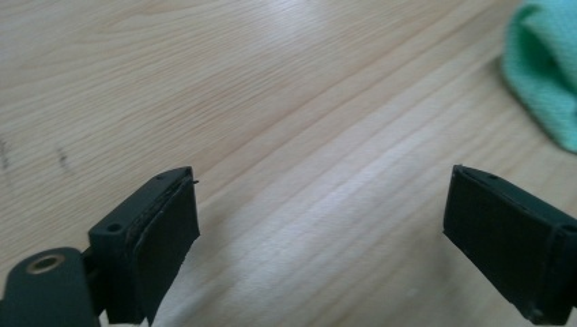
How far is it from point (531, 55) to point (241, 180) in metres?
0.133

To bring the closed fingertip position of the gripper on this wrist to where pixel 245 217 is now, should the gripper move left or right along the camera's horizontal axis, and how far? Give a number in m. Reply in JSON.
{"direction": "left", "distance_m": 0.026}

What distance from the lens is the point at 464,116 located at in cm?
12.9

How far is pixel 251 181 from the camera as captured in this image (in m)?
0.118

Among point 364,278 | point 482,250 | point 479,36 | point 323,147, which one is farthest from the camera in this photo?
point 479,36

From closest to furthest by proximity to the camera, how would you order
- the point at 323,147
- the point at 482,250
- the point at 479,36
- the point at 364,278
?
the point at 482,250 < the point at 364,278 < the point at 323,147 < the point at 479,36

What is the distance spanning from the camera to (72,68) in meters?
0.146

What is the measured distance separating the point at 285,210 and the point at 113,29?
0.136 meters

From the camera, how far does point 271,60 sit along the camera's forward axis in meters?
0.145

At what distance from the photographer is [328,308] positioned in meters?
0.099

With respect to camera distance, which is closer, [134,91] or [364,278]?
[364,278]

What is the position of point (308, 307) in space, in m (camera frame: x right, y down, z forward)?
(0.007, 0.048, 0.099)

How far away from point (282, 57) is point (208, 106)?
44 millimetres

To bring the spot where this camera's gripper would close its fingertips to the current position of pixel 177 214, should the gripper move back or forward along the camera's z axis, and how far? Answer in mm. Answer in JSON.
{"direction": "back", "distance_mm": 34}

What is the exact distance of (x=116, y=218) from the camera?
6.4 cm

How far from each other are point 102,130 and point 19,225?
0.047m

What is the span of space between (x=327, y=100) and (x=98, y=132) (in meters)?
0.103

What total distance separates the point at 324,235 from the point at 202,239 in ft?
0.149

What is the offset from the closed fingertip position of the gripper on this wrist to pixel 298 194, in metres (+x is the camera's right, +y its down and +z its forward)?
(-0.006, 0.004, 0.002)

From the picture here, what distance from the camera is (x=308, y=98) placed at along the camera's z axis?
13.5 cm

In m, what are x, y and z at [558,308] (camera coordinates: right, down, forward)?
(0.056, 0.030, 0.061)

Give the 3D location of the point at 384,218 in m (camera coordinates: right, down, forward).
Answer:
(0.036, 0.021, 0.111)

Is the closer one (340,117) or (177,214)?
(177,214)

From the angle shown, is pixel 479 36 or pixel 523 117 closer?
pixel 523 117

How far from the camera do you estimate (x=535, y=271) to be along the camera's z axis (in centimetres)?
6.3

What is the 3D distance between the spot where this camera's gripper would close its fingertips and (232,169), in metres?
0.034

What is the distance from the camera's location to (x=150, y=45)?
5.95 inches
